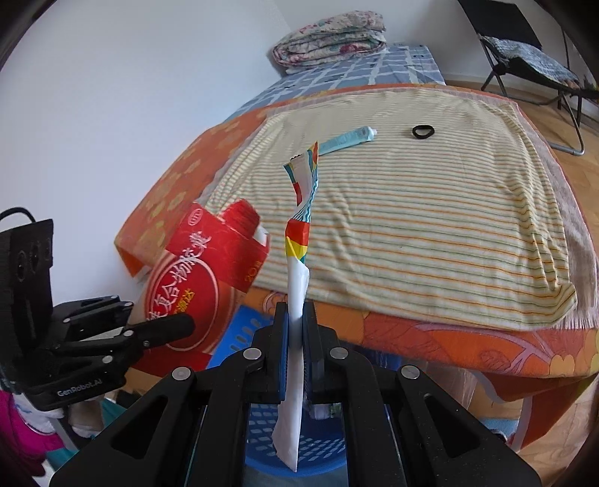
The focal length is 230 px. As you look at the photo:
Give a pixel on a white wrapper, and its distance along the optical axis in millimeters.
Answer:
(297,284), 111 millimeters

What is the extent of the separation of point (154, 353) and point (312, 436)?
0.34m

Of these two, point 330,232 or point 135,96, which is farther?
point 135,96

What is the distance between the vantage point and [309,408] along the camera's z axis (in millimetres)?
367

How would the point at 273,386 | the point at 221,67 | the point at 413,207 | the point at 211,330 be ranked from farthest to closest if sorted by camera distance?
1. the point at 221,67
2. the point at 413,207
3. the point at 211,330
4. the point at 273,386

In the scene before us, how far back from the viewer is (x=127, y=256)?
695 millimetres

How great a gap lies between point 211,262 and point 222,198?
0.25 m

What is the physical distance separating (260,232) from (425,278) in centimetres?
14.4

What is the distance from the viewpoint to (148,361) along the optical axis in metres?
0.13

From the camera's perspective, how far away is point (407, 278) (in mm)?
184

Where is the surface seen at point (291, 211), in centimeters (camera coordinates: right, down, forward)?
(-0.4, -4.7, 28.5)

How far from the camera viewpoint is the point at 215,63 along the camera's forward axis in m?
0.85

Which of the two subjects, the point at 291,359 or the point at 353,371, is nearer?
the point at 353,371

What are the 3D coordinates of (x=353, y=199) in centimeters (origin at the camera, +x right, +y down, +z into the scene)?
(6.8, -5.7, 25.5)

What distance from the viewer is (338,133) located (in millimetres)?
359

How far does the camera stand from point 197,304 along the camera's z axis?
147 mm

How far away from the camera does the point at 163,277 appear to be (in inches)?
5.16

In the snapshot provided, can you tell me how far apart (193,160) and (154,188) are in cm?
21.3
